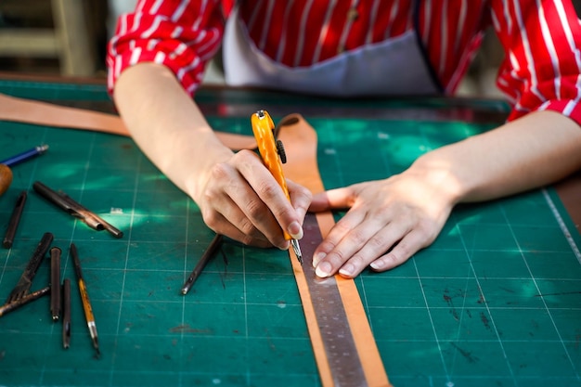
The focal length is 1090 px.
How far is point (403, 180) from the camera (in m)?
1.118
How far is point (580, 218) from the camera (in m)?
1.129
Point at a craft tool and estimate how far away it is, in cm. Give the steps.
Position in the image: (273, 159)
Edges: (258, 110), (301, 263)
Apparent size = √((301 − 258)² + (263 − 110)²) = 159 px
Actual size ≈ 14.0 cm
Depth = focal length × actual size ÷ apparent size = 1090 × 14.0 ÷ 159 = 96.0 cm
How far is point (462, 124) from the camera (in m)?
1.290
